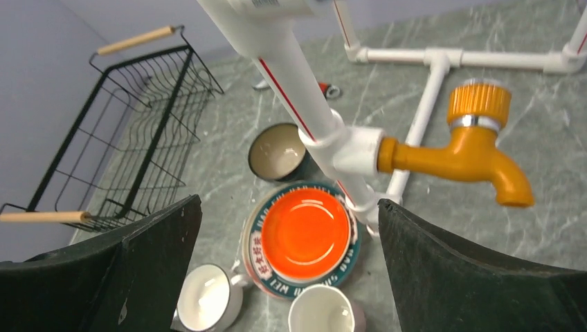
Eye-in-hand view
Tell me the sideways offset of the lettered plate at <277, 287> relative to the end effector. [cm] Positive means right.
-2.9

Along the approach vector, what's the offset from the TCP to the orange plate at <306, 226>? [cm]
16.8

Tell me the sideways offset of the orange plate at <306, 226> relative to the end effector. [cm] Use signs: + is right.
1.9

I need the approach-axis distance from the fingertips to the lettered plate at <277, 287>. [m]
0.078

